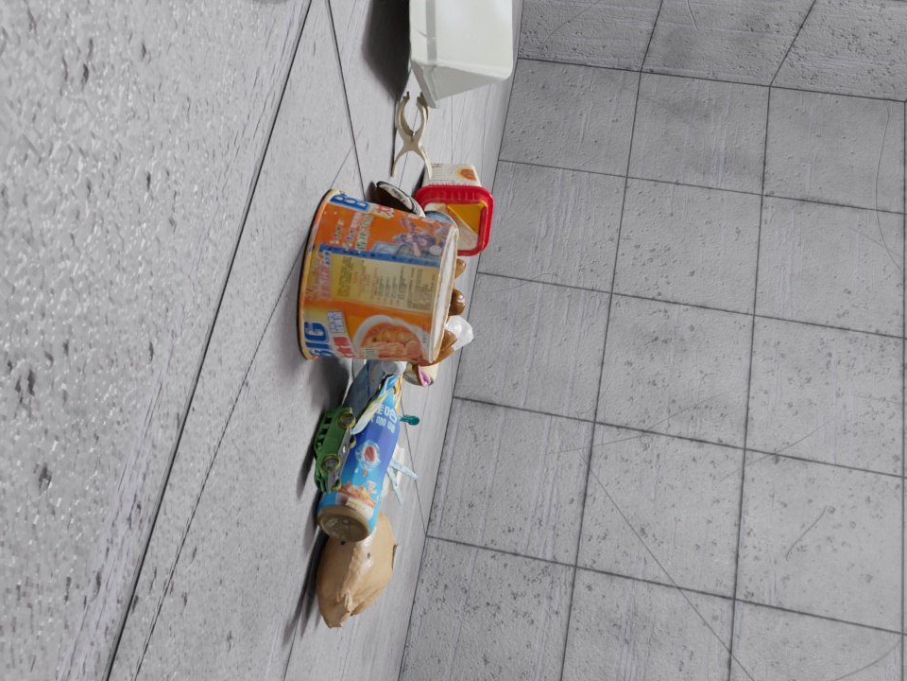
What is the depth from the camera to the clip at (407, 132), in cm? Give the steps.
Edges: (426, 101), (425, 175)
Physical size parallel to the image plane: about 8.7 cm
Apparent size = sqrt((426 - 425)^2 + (175 - 101)^2) = 74 px
Focal length: about 870 px
Distance = focal length * physical size / apparent size = 870 * 8.7 / 74 = 102.3 cm
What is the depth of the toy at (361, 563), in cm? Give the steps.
Edges: (382, 513), (328, 626)
Physical size parallel to the image plane: about 14.3 cm
Apparent size = sqrt((382 - 328)^2 + (626 - 513)^2) = 125 px
Distance = focal length * physical size / apparent size = 870 * 14.3 / 125 = 99.5 cm
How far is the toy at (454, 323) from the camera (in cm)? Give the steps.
Edges: (464, 260), (408, 381)
Physical size parallel to the image plane: about 20.3 cm
Apparent size = sqrt((464 - 408)^2 + (381 - 260)^2) = 133 px
Distance = focal length * physical size / apparent size = 870 * 20.3 / 133 = 132.8 cm
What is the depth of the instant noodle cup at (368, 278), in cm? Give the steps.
Edges: (371, 202), (372, 360)
Physical size parallel to the image plane: about 13.8 cm
Apparent size = sqrt((372 - 371)^2 + (360 - 202)^2) = 158 px
Distance = focal length * physical size / apparent size = 870 * 13.8 / 158 = 76.0 cm
